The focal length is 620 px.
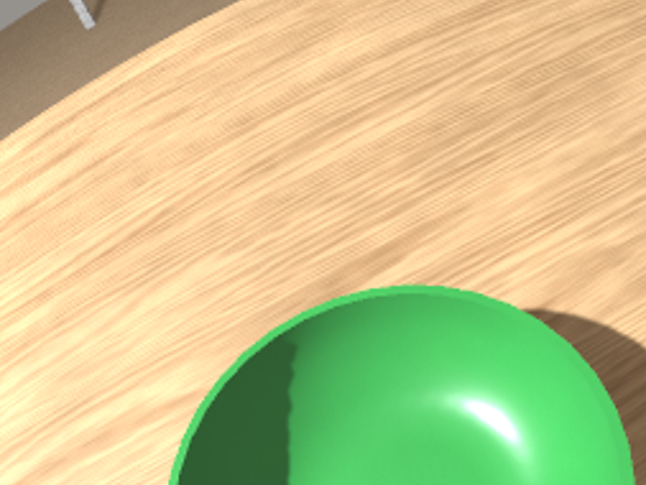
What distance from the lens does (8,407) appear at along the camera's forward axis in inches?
9.51

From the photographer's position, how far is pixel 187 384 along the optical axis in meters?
0.216

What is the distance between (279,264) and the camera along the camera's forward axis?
0.782 feet

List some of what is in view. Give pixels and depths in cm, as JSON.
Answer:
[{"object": "bowl", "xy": [407, 430], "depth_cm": 17.2}]

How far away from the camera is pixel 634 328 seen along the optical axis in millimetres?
170

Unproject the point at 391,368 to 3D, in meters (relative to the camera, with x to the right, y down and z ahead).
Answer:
(0.020, 0.037, 0.179)

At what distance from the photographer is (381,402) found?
0.179 m

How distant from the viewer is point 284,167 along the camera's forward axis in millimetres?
276

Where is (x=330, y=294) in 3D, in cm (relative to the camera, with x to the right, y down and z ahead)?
(0.3, 1.9, 22.0)

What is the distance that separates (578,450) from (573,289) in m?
0.064

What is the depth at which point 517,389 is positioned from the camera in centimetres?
15.9

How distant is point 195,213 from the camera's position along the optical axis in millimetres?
277
